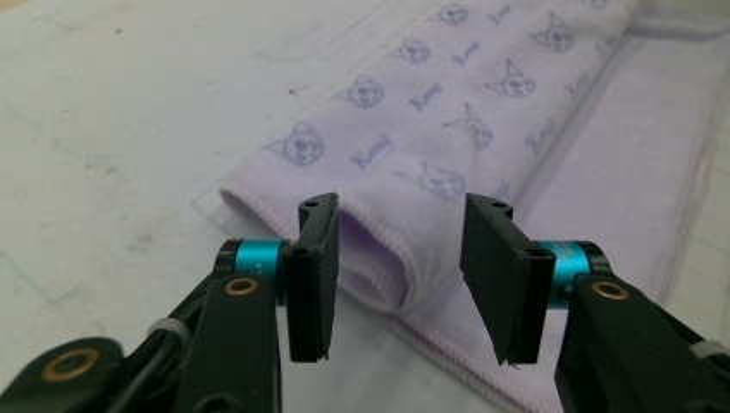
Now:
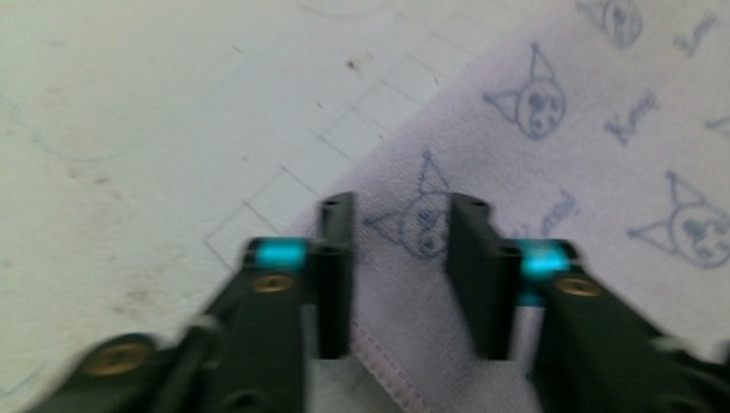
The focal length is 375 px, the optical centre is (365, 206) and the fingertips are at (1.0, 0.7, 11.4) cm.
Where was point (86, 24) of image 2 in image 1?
[88, 65]
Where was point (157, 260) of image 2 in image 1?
[157, 217]
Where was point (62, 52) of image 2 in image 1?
[71, 84]
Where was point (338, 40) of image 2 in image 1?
[282, 75]
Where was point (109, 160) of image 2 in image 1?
[115, 157]
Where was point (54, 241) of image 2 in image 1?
[79, 209]
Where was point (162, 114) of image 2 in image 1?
[154, 126]
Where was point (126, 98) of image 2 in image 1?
[125, 116]
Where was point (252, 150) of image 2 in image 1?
[222, 147]
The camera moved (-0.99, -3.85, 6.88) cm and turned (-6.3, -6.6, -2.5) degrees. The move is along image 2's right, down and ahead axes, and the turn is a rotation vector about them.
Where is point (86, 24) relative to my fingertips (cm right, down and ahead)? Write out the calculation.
Same point in image 1: (88, 65)
Lens distortion: small
Without the rotation = (88, 65) rotated by (6.3, 6.6, 2.5) degrees = (145, 17)
Shift in x = 145 - 86 = 59 px
Pixels from centre = 145 - 365 = -220 px
Depth = (focal length * move right - pixels from centre * move ahead) / shift = (375 * (-0.99) - (-220) * 6.88) / 59 = (-371.25 - (-1513.6)) / 59 = 1142.35 / 59 = 19.4 cm
Right of the camera ~ -14.6 cm
Down from the camera ~ -9.5 cm
From the fingertips = (right, down, depth) - fingertips = (-14.6, -9.5, 19.4) - (1.0, 0.7, 11.4) = (-15.6, -10.2, 8.0) cm
Between the fingers? no
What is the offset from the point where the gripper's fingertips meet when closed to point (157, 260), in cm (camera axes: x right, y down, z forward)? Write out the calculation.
Same point in image 1: (157, 217)
Lens distortion: small
Without the rotation = (157, 217) rotated by (6.3, 6.6, 2.5) degrees = (210, 168)
Shift in y = 168 - 260 = -92 px
Pixels from centre = 168 - 206 = -38 px
Depth = (focal length * move down - pixels from centre * move ahead) / shift = (375 * (-3.85) - (-38) * 6.88) / (-92) = (-1443.75 - (-261.44)) / (-92) = -1182.31 / (-92) = 12.9 cm
Right of the camera = (x - centre x) * depth / focal length = (157 - 365) * 12.9 / 375 = -7.2 cm
Down from the camera = (y - centre y) * depth / focal length = (260 - 206) * 12.9 / 375 = 1.9 cm
From the fingertips = (right, down, depth) - fingertips = (-7.2, 1.9, 12.9) - (1.0, 0.7, 11.4) = (-8.2, 1.2, 1.5) cm
Between the fingers? no
